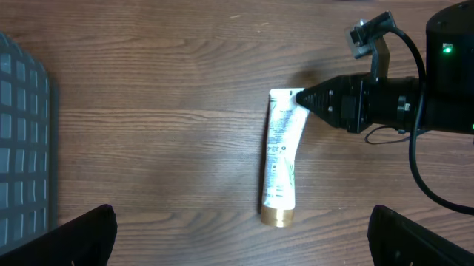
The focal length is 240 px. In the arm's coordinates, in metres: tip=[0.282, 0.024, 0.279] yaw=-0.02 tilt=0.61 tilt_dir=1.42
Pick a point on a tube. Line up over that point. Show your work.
Tube: at (289, 114)
Where the gripper would land: (220, 182)
Offset right in the picture: about 0.100 m
Offset up in the picture: about 0.104 m
Picture right, in the arm's axes = (cos(yaw), sin(yaw)) = (cos(-0.02), sin(-0.02)) = (1.000, -0.020)
Picture up, in the arm's axes = (-sin(yaw), cos(yaw)) = (0.020, 1.000)
Move = offset right * picture right + offset up * picture up = 0.100 * (1.000, -0.020) + 0.104 * (0.020, 1.000) = (0.102, 0.102) m
New position = tip + move = (0.282, 0.024) + (0.102, 0.102) = (0.384, 0.126) m
Distance to move = sqrt(0.102^2 + 0.102^2) = 0.144 m
Lined up already (within 0.02 m)? 0.144 >= 0.02, so no
